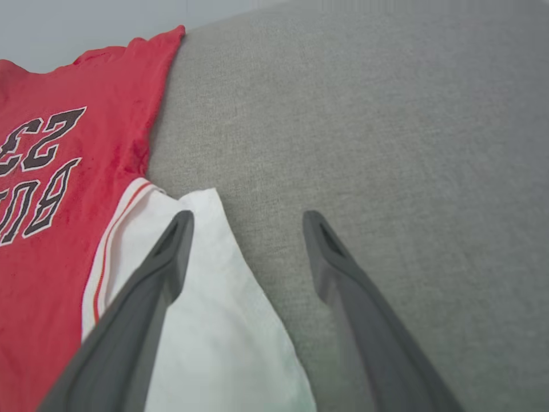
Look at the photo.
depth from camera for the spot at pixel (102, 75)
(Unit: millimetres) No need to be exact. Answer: Around 309mm.
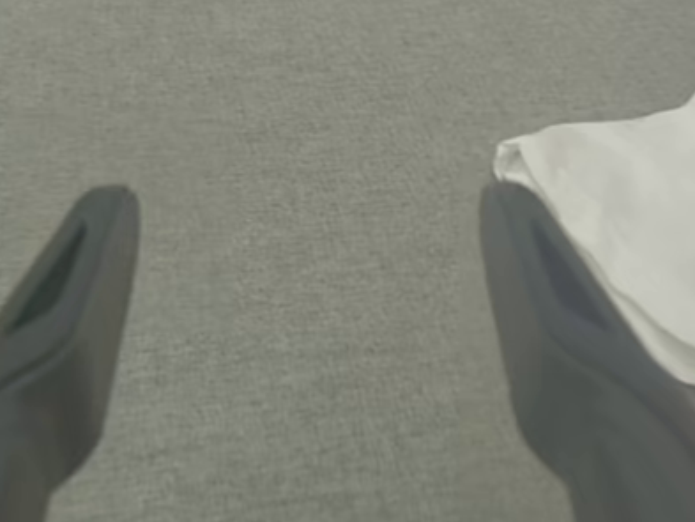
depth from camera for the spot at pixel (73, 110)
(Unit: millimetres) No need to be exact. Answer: Around 282mm.
